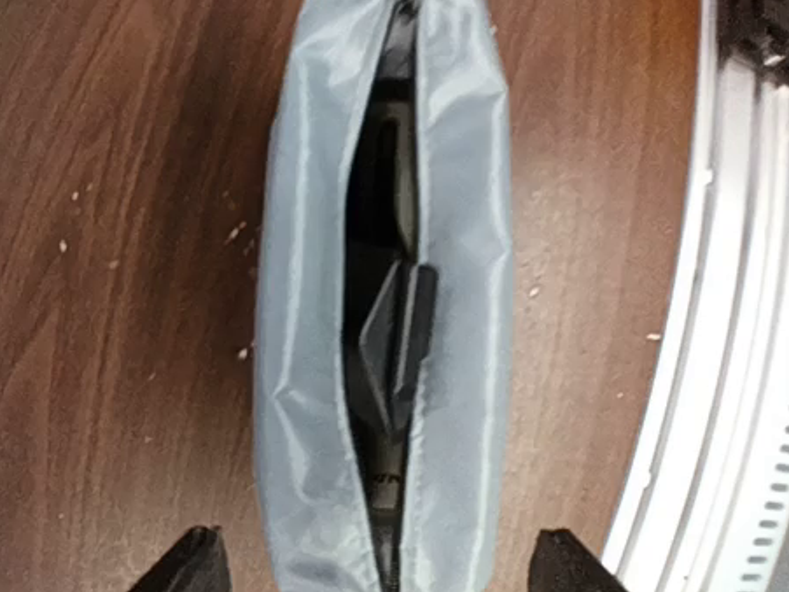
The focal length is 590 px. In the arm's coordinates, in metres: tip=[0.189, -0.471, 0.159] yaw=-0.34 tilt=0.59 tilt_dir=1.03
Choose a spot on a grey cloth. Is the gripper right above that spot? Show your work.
Grey cloth: pixel (310, 487)
Going straight down, the gripper lands at: (353, 491)
Offset right in the picture ~ -0.011 m
Offset up in the picture ~ 0.001 m
Picture right, in the arm's axes = (cos(yaw), sin(yaw)) = (cos(-0.34), sin(-0.34)) = (0.943, -0.333)
Picture up, in the arm's axes = (-sin(yaw), cos(yaw)) = (0.333, 0.943)
Move = offset right * picture right + offset up * picture up = -0.011 * (0.943, -0.333) + 0.001 * (0.333, 0.943) = (-0.010, 0.005) m
Goal = tip + move = (0.189, -0.471) + (-0.010, 0.005) = (0.179, -0.466) m
Distance to move = sqrt((-0.010)**2 + 0.005**2) = 0.011 m
Lined up (within 0.02 m)? 0.011 < 0.02, so yes
